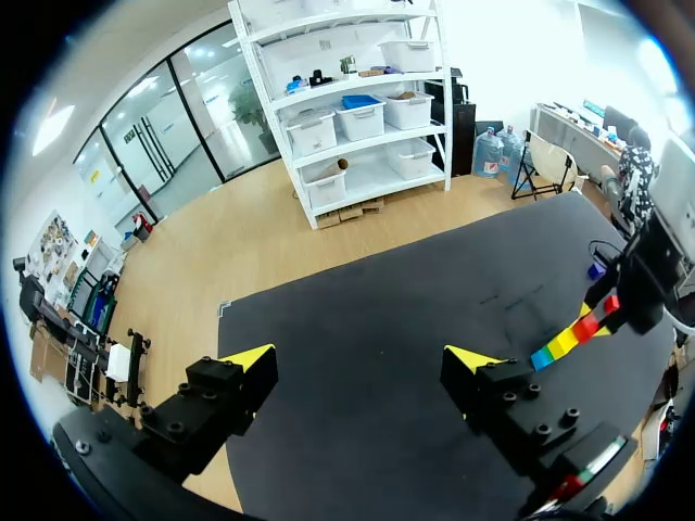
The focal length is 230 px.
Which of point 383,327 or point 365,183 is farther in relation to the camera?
point 365,183

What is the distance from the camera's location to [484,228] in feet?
1.54

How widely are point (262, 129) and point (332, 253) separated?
2.06 meters

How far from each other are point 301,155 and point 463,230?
1.14 meters

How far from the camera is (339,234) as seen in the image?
1579 millimetres

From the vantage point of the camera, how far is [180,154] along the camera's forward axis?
6.804 ft

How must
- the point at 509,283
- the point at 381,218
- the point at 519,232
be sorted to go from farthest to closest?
the point at 381,218, the point at 519,232, the point at 509,283

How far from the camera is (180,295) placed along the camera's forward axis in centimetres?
147.4

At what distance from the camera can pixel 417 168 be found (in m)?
1.53

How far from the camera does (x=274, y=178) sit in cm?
230.9

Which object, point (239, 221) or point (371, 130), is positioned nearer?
point (371, 130)

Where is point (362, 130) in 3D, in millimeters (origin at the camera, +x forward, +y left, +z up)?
(1219, -26, 818)

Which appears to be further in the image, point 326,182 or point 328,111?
point 326,182

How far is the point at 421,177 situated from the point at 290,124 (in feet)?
3.34

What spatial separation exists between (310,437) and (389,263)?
354 millimetres

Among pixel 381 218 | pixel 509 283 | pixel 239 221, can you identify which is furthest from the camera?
pixel 239 221

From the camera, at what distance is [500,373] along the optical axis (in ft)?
0.21

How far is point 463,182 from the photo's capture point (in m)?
1.73

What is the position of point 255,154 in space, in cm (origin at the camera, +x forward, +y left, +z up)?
(250.7, 132.5, 143.8)

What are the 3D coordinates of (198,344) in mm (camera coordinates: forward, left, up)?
(1187, 1066, -530)

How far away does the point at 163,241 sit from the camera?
2082mm

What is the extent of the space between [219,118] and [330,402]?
3053 millimetres

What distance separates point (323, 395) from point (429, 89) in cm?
192.8
